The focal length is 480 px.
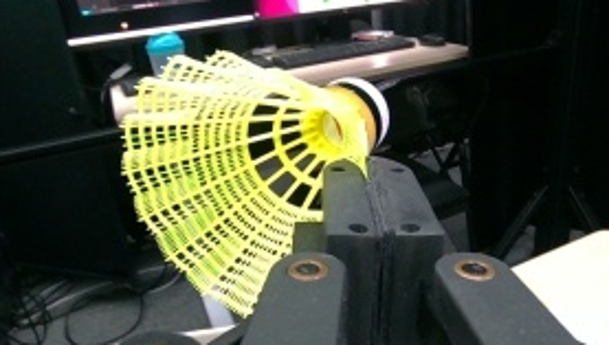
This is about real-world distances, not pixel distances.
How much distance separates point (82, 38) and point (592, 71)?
1.435 meters

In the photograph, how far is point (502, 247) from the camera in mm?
1429

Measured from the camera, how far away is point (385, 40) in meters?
1.543

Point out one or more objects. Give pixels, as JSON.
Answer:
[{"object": "yellow mesh-skirted shuttlecock", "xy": [234, 170]}]

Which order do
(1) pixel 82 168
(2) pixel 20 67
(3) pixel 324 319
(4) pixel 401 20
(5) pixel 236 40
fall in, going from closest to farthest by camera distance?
(3) pixel 324 319, (2) pixel 20 67, (1) pixel 82 168, (5) pixel 236 40, (4) pixel 401 20

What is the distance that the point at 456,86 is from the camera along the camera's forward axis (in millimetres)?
1182

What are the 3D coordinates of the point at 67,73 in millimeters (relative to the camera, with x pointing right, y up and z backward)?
(-661, 275, -1385)

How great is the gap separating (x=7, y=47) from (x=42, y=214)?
0.573m

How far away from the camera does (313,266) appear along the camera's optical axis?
77 millimetres

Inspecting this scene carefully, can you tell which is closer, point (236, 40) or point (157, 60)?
point (157, 60)

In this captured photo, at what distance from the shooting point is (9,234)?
1.755 metres

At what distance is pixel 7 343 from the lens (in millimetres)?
1519

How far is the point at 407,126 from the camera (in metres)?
1.119

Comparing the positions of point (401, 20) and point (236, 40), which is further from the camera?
point (401, 20)

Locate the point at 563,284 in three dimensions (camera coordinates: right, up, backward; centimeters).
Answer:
(31.0, -13.4, -54.4)

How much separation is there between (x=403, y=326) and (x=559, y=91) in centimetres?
143.0

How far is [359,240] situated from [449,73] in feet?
3.703

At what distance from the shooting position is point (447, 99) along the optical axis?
3.851 feet
